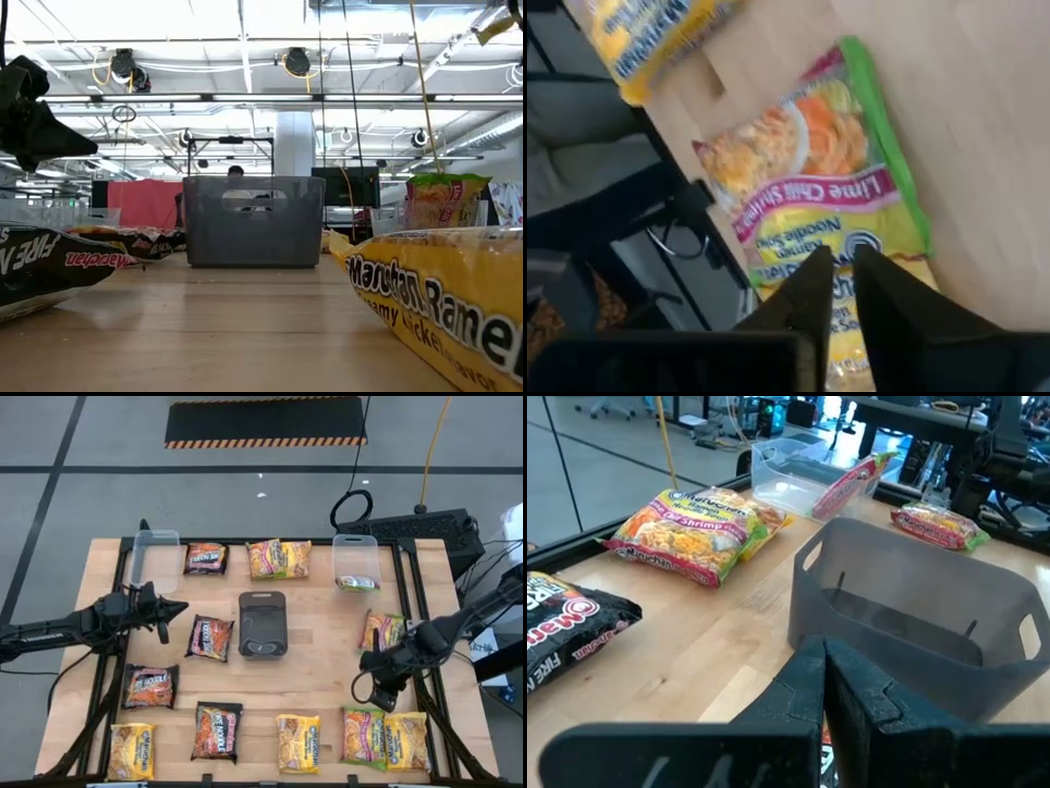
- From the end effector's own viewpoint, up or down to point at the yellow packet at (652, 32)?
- up
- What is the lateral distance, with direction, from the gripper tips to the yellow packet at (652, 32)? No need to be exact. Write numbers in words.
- ten centimetres left
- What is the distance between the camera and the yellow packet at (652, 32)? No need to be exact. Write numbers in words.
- twenty-two centimetres
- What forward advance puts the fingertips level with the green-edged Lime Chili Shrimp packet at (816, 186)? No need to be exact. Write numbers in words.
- eight centimetres
